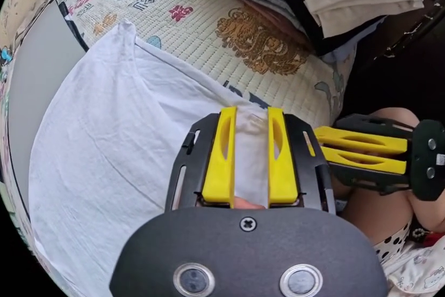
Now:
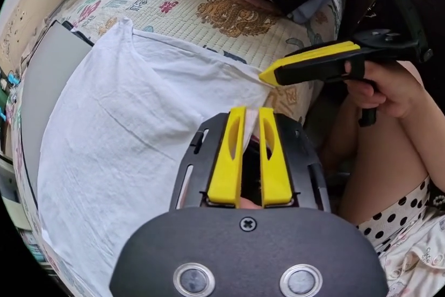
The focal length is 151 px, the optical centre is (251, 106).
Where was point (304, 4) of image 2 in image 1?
[340, 46]
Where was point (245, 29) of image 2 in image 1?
[273, 65]
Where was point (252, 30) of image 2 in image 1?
[281, 68]
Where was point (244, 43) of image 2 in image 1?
[271, 84]
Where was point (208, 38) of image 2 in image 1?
[231, 71]
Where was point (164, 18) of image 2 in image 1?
[174, 28]
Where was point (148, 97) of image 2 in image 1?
[163, 155]
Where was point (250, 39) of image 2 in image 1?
[278, 78]
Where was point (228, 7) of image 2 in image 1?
[253, 30]
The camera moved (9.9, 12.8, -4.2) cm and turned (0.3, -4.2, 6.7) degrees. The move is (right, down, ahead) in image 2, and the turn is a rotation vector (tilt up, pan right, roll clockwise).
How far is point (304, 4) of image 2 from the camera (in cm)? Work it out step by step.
Match in image 1: (340, 46)
Lens distortion: too large to triangulate
Depth ≈ 41.2 cm
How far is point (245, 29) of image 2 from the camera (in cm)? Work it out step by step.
Match in image 1: (273, 65)
Lens distortion: too large to triangulate
Depth ≈ 45.8 cm
